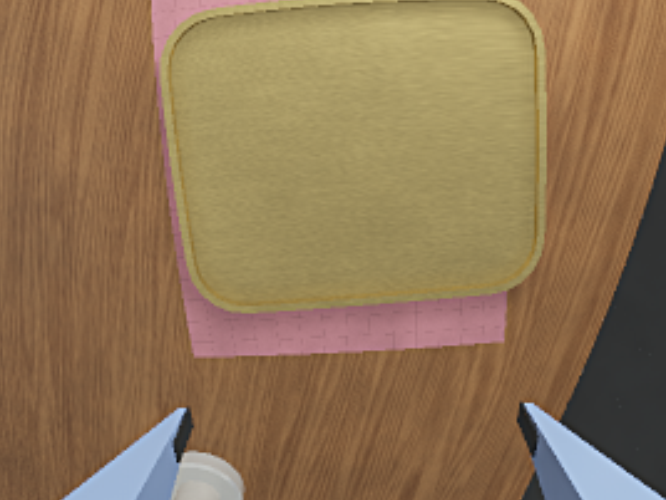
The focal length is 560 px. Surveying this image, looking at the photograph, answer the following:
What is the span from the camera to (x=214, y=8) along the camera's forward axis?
38.7cm

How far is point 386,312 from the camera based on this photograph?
0.478 m

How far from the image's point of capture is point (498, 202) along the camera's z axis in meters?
0.442

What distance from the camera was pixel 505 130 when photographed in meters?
0.422

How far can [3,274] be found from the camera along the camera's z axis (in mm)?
473

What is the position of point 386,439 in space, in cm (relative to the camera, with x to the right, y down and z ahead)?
(5.1, 18.4, 52.4)

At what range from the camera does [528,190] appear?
1.437 feet

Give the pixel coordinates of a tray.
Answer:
(359, 148)

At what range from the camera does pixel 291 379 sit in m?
0.502

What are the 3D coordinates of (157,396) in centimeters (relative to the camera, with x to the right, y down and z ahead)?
(-17.0, 14.1, 51.1)

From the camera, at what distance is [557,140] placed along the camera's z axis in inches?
16.83
